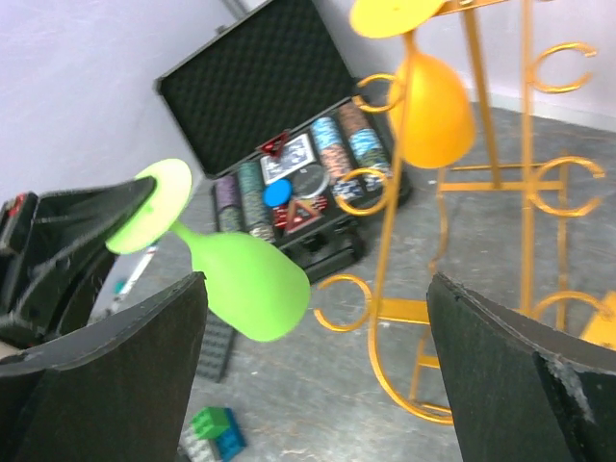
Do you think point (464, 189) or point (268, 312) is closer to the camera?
Point (268, 312) is the nearer one.
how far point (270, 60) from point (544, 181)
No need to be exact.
Roughly 481 millimeters in a straight line.
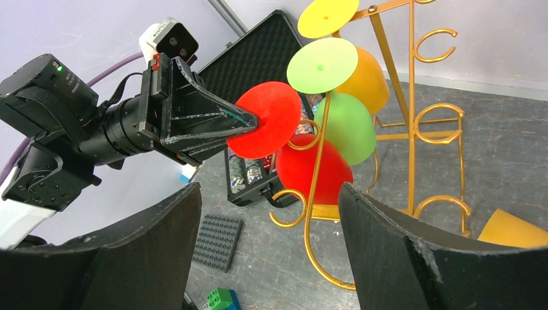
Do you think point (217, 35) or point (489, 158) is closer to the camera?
Point (489, 158) is the nearer one.
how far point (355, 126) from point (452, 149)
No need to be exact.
Roughly 287 millimeters in a straight line.
